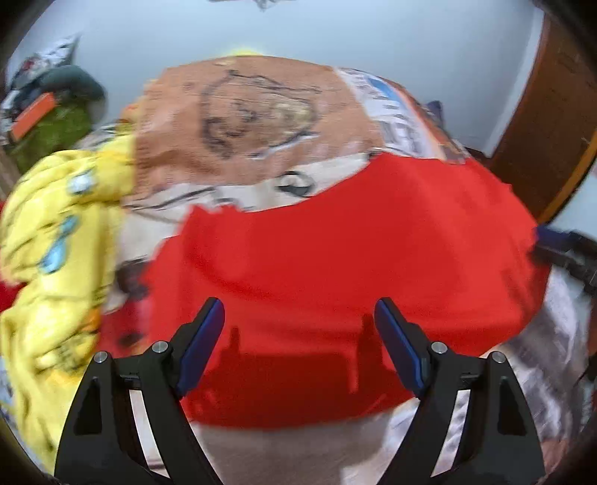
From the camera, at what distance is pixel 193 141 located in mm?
296

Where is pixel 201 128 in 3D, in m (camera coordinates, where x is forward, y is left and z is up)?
(0.296, 0.149, 0.171)

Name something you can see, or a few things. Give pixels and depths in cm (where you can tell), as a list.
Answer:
- crumpled yellow printed garment (56, 262)
- large red garment (336, 269)
- printed cover (243, 124): 33.1 cm

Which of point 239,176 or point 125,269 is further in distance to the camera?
point 239,176

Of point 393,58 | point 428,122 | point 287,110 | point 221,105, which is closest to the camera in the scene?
point 221,105

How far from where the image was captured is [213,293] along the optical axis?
20.1 cm

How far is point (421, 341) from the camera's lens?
76mm

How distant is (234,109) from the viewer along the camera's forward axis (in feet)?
1.037

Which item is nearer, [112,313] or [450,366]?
[450,366]

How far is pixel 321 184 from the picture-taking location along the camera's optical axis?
312mm

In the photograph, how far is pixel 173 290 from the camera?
0.196 metres

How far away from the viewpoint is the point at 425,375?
2.38 inches

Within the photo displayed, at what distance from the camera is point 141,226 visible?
0.263 metres

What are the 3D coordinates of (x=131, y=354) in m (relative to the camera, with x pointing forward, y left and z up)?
(0.178, 0.184, -0.125)

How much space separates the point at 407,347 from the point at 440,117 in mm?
1562

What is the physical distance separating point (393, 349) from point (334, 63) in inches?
53.14

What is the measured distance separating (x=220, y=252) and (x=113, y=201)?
0.636ft

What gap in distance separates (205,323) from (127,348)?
0.189 m
